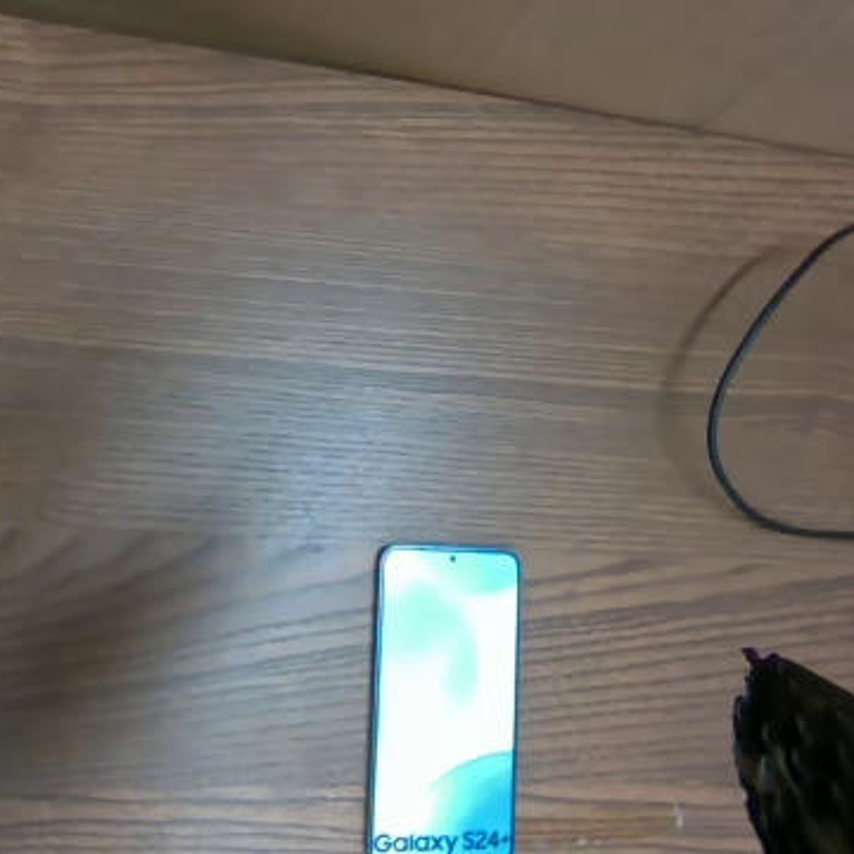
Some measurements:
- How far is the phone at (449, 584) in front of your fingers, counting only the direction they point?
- about 247 mm
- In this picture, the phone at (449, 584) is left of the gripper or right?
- right
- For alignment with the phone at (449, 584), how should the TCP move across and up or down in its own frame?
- 62 mm to the right / 171 mm down
